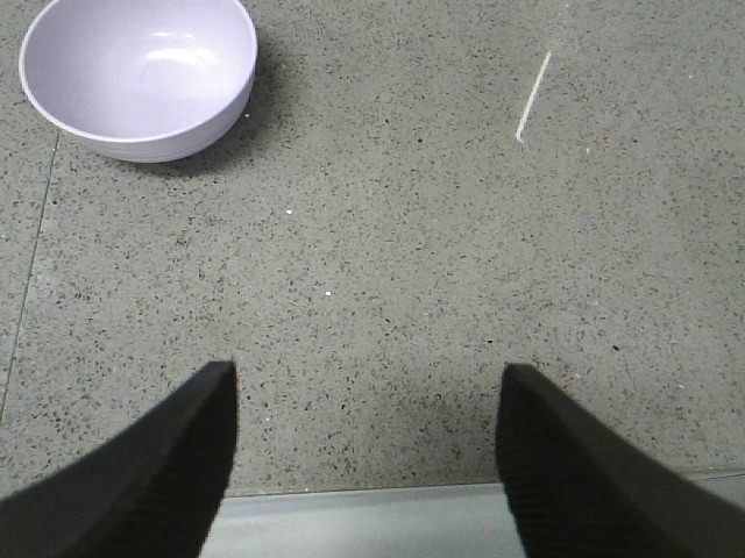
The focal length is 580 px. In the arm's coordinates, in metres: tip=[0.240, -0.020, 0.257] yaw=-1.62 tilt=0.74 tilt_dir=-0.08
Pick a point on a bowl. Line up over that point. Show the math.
Bowl: pixel (141, 72)
Where the gripper would land: (352, 454)
Error right in the image ~ -0.145 m
Error up in the image ~ 0.240 m
Image right, in the arm's axes = (cos(yaw), sin(yaw)) = (cos(-1.62), sin(-1.62)) = (-0.049, -0.999)
Image up, in the arm's axes = (-sin(yaw), cos(yaw)) = (0.999, -0.049)
Move = error right * image right + error up * image up = -0.145 * (-0.049, -0.999) + 0.240 * (0.999, -0.049) = (0.247, 0.133) m
Target = tip + move = (0.240, -0.020) + (0.247, 0.133) = (0.487, 0.113) m
Length of the move = sqrt(0.247**2 + 0.133**2) = 0.281 m
Lined up before the move (within 0.02 m)? 0.281 >= 0.02, so no
